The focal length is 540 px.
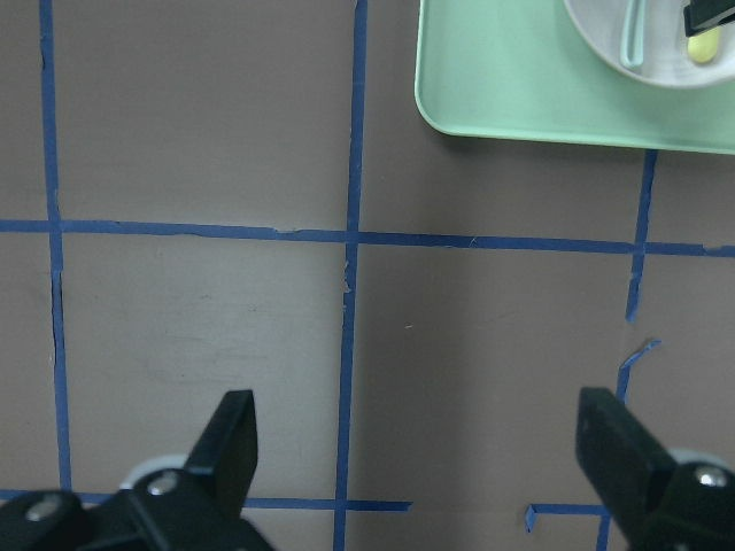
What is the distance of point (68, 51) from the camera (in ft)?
1.36

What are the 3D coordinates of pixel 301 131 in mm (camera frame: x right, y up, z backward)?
(-60, 113, -428)

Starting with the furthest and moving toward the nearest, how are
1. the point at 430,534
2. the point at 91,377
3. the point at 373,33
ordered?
the point at 430,534 → the point at 91,377 → the point at 373,33

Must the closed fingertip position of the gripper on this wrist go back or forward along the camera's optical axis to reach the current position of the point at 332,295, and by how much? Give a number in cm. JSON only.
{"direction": "forward", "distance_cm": 28.9}

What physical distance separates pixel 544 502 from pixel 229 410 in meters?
0.43

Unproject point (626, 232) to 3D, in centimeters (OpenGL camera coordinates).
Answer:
(20.8, 3.4, -44.7)

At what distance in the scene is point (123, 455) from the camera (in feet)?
1.52

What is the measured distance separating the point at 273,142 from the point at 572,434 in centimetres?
35.7

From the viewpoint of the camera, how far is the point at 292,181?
433 millimetres

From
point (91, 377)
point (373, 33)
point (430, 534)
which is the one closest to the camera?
point (373, 33)

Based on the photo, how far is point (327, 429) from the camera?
466mm

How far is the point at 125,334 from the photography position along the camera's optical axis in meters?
0.45

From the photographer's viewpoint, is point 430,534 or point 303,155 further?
point 430,534

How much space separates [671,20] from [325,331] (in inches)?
14.56

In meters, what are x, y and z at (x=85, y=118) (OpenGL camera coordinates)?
(-0.229, 0.122, -0.421)

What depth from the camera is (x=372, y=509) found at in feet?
1.57

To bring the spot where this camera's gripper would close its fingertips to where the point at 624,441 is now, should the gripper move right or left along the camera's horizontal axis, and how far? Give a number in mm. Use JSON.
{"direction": "right", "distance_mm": 42}

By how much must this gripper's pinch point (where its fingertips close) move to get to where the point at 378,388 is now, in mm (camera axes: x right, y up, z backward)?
(-10, -60, -302)

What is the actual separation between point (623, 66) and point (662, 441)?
32.2cm

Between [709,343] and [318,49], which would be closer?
[318,49]

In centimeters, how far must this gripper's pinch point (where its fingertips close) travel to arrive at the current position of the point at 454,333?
30.2

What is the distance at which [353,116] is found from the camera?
0.43 metres

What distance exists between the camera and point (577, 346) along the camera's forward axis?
1.511ft

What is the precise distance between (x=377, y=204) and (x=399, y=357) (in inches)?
5.14

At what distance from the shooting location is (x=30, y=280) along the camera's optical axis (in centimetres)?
43.8

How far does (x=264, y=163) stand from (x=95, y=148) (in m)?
0.13
